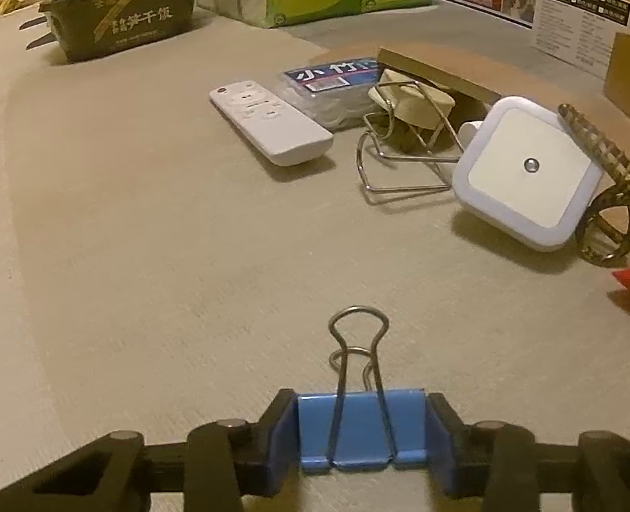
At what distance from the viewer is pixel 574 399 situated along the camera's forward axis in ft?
0.539

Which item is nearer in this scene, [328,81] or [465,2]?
[328,81]

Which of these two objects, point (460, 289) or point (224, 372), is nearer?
point (224, 372)

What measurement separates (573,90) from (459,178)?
0.877ft

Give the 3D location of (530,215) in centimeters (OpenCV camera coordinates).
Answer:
(9.7, -1.9, 21.1)

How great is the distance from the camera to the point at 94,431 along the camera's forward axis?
0.165m

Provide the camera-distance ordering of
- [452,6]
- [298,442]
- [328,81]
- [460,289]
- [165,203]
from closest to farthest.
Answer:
[298,442] < [460,289] < [165,203] < [328,81] < [452,6]

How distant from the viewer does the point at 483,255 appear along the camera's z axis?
228mm

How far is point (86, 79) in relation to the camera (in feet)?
1.495

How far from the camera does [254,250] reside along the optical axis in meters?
0.237

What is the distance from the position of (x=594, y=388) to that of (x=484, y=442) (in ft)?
0.335

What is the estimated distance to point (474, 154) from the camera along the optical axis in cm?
22.8

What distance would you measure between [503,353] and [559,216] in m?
0.071

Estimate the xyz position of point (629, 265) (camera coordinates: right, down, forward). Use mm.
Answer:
(158, 3, 216)

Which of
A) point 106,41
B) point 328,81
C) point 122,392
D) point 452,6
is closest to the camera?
point 122,392

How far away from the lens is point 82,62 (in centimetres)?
50.8

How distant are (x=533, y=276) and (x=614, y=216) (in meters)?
0.086

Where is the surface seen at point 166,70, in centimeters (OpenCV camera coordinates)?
(-14.7, -18.0, 44.7)

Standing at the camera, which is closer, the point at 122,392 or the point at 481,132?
the point at 122,392

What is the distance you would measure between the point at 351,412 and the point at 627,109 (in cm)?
37.8

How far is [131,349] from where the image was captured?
19.4cm

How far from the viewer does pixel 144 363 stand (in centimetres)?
18.8

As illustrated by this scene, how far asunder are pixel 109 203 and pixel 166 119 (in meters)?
0.109
